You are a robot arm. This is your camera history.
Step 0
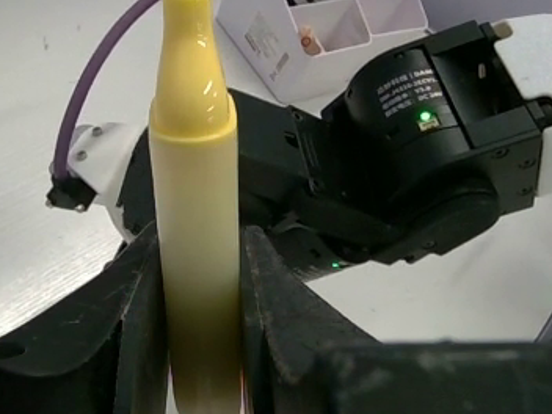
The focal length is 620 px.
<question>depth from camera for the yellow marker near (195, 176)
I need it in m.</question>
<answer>Roughly 0.099 metres.</answer>
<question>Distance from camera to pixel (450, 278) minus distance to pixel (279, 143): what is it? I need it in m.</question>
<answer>0.329 metres.</answer>
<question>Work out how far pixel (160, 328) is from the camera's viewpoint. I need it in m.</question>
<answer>It's about 0.084 metres away.</answer>
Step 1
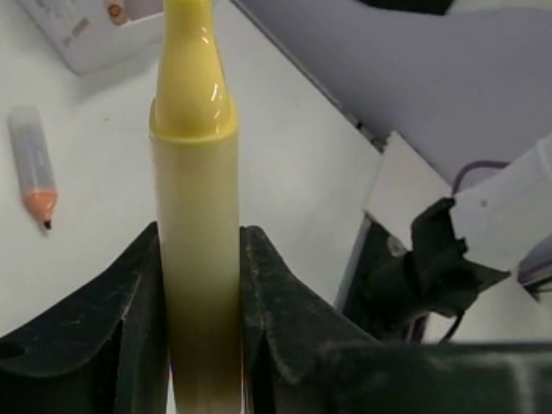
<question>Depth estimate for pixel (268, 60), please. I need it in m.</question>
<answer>I'd say 0.752 metres.</answer>
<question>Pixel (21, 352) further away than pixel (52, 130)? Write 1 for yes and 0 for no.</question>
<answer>0</answer>
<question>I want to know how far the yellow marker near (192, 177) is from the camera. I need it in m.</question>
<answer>Depth: 0.100 metres.</answer>
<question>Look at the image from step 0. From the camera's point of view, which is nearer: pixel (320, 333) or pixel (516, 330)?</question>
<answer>Pixel (320, 333), I think.</answer>
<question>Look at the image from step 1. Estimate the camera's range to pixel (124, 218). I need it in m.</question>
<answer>The depth is 0.492 metres.</answer>
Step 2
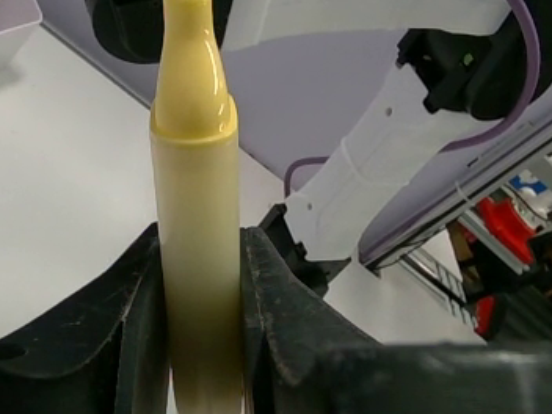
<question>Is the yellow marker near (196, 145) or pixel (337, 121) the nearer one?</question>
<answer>Looks like the yellow marker near (196, 145).</answer>
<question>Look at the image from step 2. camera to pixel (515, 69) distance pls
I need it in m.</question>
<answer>0.393 metres or so.</answer>
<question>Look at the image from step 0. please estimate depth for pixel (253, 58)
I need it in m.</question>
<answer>I'd say 0.646 metres.</answer>
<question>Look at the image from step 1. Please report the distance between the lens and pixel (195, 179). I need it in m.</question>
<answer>Approximately 0.100 metres.</answer>
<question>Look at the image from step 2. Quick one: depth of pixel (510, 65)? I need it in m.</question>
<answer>That's 0.388 metres.</answer>
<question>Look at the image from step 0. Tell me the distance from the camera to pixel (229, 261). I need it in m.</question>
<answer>Maybe 0.112 metres.</answer>
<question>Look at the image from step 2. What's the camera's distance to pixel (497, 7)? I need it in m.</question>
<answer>Roughly 0.359 metres from the viewpoint.</answer>
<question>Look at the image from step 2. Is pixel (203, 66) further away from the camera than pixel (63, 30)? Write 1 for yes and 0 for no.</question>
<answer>0</answer>
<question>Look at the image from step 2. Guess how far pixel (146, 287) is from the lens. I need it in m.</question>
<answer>0.103 metres from the camera.</answer>
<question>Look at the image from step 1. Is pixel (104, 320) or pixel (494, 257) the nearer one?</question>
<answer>That would be pixel (104, 320).</answer>
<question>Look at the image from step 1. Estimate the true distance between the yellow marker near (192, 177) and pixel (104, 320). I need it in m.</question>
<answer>About 0.027 metres, straight-line.</answer>
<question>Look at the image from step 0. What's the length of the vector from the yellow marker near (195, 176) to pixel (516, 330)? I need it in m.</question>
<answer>I'd say 0.546 metres.</answer>
